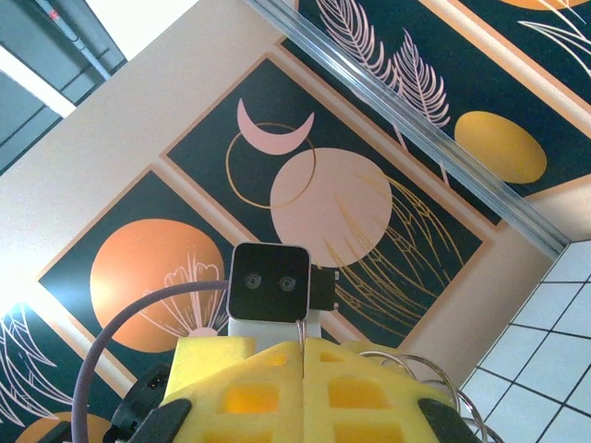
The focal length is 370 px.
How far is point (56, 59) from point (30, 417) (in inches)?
117.90

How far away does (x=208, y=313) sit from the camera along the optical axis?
2.332ft

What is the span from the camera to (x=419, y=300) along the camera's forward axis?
0.726m

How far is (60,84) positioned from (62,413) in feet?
10.324

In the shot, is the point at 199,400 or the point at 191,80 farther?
the point at 191,80

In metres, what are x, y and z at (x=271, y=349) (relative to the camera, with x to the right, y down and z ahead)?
(-0.006, 0.029, 0.084)

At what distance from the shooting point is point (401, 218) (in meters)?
0.754

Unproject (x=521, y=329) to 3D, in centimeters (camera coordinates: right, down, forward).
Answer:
(38.9, 18.0, 62.1)

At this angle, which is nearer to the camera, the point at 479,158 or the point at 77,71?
the point at 479,158

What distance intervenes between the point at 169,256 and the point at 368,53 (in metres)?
0.566

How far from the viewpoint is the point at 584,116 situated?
50.4cm

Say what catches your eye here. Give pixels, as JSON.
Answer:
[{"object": "keyring", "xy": [304, 329]}]

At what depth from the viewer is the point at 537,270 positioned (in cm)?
73.7

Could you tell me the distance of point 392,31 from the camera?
63.3 cm

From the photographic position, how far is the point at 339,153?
77.2 cm

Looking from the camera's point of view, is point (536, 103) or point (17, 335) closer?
point (536, 103)

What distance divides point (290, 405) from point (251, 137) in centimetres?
74.6

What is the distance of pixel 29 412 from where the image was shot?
26.34 inches
